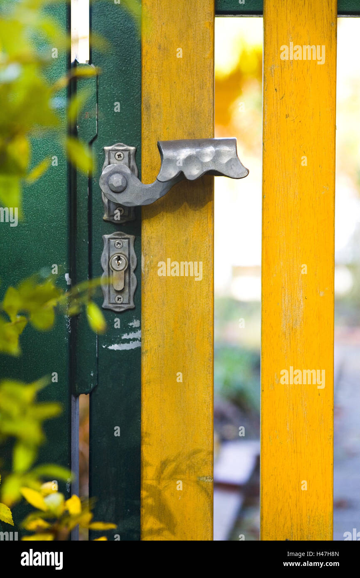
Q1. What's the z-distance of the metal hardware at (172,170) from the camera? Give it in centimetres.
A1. 54.4 cm

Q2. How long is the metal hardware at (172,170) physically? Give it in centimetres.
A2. 12.5 cm

